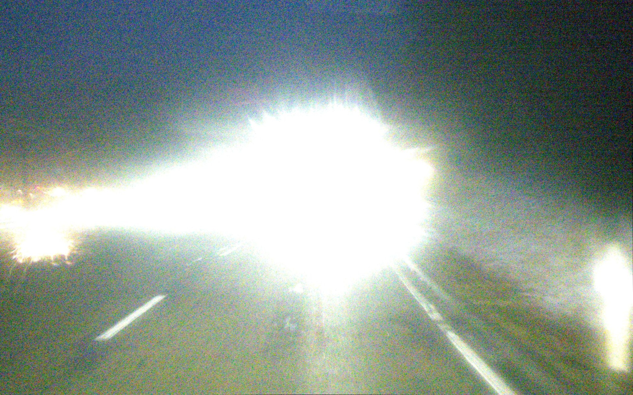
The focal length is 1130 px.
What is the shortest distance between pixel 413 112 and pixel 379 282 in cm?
4575

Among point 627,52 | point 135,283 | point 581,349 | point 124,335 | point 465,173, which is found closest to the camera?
point 581,349

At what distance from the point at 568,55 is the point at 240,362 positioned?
2016cm

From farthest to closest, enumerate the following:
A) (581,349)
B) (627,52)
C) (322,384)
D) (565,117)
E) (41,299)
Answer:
(565,117), (627,52), (41,299), (581,349), (322,384)

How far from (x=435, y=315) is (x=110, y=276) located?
6402 millimetres

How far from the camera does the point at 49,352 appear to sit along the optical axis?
988 centimetres

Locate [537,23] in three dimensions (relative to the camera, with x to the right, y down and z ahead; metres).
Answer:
(6.00, -4.55, 30.35)

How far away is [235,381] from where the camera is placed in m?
8.52

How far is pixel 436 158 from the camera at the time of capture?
62.1 meters

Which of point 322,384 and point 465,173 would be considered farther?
point 465,173

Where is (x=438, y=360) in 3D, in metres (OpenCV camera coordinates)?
(1.06, 1.41, 9.60)

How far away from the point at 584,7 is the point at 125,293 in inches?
545

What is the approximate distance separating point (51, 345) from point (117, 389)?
242cm

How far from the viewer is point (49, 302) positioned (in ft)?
44.6

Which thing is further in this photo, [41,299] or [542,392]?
[41,299]

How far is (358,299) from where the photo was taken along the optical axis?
48.5ft

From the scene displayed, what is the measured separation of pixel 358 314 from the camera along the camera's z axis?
13.1 meters

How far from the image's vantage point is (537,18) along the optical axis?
1094 inches

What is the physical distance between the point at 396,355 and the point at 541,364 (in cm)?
144

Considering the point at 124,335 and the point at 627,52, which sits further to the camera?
the point at 627,52

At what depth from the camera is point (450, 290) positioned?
1538 cm

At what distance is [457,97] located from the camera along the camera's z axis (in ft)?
203

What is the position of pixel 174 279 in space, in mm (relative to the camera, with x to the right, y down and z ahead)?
(-2122, 1303, 17098)
